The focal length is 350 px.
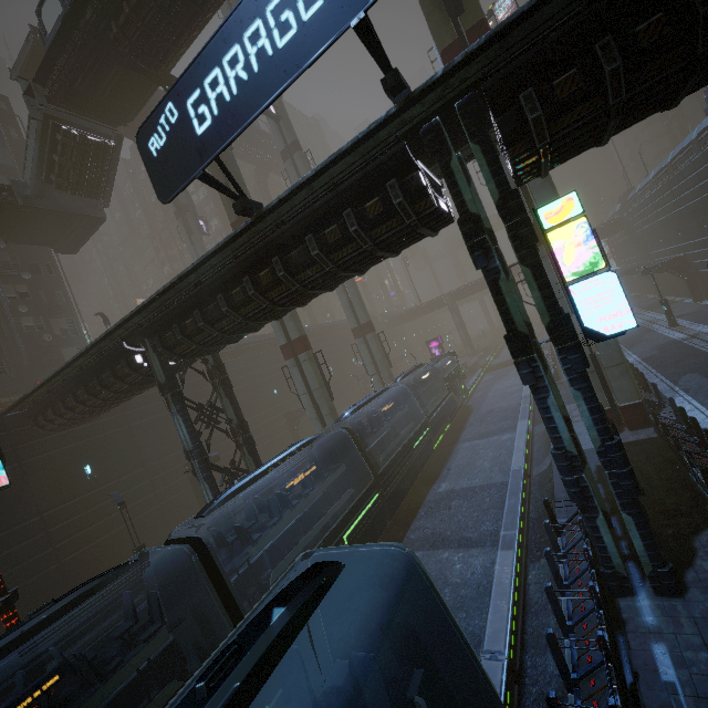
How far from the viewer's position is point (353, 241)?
9.97 m

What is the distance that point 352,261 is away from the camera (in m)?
10.3

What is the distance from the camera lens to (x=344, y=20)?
617cm

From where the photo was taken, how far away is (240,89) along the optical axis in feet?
24.2

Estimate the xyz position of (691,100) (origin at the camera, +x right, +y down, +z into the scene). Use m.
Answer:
(48.18, -36.20, 50.47)

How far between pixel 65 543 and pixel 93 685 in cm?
1693

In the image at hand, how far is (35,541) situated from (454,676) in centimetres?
2421

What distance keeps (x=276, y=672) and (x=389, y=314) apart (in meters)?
67.3

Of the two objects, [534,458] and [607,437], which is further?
[534,458]

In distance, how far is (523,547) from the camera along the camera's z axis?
12508 millimetres

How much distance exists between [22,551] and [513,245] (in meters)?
27.0

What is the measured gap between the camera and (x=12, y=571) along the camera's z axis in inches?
717

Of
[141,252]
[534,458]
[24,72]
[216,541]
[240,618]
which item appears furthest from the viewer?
[141,252]

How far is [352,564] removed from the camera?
548cm

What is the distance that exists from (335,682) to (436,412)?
21.0 metres

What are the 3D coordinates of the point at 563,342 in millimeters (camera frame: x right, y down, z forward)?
(4670, -259, 7887)

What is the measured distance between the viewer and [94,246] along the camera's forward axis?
78312 millimetres

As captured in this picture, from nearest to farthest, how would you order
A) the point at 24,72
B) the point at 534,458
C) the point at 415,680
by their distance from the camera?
the point at 415,680
the point at 534,458
the point at 24,72

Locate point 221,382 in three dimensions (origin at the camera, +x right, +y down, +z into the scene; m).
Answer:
(-6.26, 1.33, 16.75)

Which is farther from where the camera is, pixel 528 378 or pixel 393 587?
pixel 528 378

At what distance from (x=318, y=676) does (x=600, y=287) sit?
13.4 m

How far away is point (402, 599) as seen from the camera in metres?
5.16

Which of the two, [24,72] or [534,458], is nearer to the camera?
[534,458]
